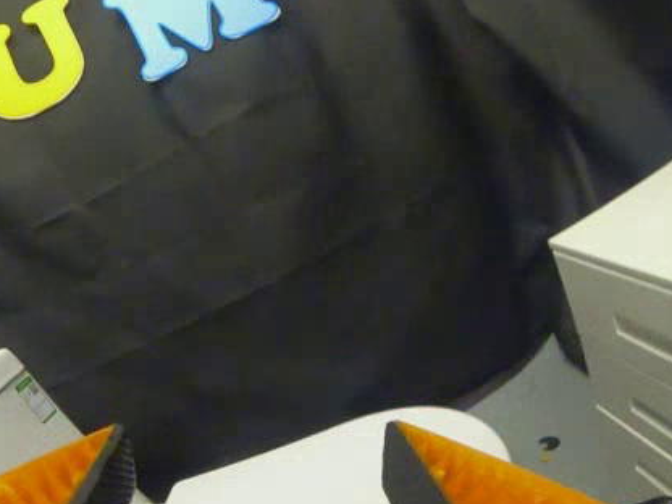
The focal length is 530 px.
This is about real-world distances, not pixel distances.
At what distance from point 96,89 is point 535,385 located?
120.7cm

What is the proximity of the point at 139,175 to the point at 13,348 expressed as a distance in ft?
1.763

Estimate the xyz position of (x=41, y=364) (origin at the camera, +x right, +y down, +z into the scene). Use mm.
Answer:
(-642, 301, 1023)

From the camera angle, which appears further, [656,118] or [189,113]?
[189,113]

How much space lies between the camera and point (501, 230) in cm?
116.5

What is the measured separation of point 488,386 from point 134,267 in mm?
828

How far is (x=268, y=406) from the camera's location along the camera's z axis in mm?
1102

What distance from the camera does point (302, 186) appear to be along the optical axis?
1087mm

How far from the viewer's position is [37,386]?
0.512m

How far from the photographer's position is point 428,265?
112.9 centimetres

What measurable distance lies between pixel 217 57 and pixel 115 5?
0.306 m

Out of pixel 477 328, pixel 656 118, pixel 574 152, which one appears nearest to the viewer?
pixel 656 118

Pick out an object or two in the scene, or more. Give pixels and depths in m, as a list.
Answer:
- black cloth wall [251, 223]: 1.076 m

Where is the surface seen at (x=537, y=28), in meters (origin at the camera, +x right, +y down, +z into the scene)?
(0.421, -0.500, 0.925)

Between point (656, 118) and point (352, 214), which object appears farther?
point (352, 214)

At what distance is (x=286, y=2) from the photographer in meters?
1.086

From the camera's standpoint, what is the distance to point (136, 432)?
1.067 m

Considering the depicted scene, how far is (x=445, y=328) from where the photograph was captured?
114.4 centimetres
